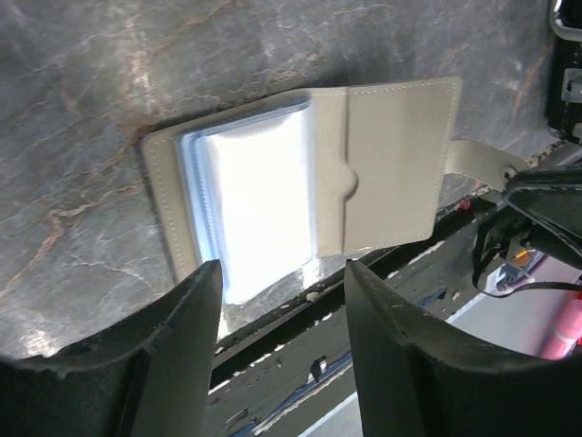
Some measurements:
what is distance of the spot at pixel (537,348) to the camera
(in millimeters) Tell me briefly.
736 mm from the camera.

distance camera the spot at pixel (235,295)
(in millimeters) Tell me briefly.
Roughly 212 mm.

How far from the camera would you say the spot at pixel (171,319) is in millimeters? Answer in a sentence.
I'd estimate 90 mm.

how far is the spot at pixel (171,319) from the spot at pixel (459,113) in real life
(in millimeters) Tell me briefly.
Around 258 mm.

Distance, the spot at pixel (317,230) to the spot at pixel (87,89) in millimeters? Tell me briefly.
approx 136 mm

How far into the scene is the spot at pixel (95,27), counting from the camera in millimeters? Tell me briefly.
About 136 mm.

How far does the spot at pixel (459,113) lie from the point of view of this shot in millimeters? Tell me briefly.
Looks like 283 mm.

